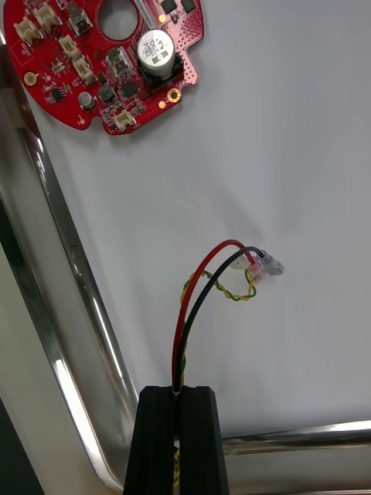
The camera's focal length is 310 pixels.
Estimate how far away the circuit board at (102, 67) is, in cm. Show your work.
True span ≈ 8.4 cm
Edge pixels: (15, 67), (193, 67)
Span in pixels = 193 − 15 = 178 px
Depth = focal length × true span / span in pixels = 310 × 8.4 / 178 = 14.6 cm
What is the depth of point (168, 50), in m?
0.12
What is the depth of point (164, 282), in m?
0.17
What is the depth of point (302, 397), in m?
0.18
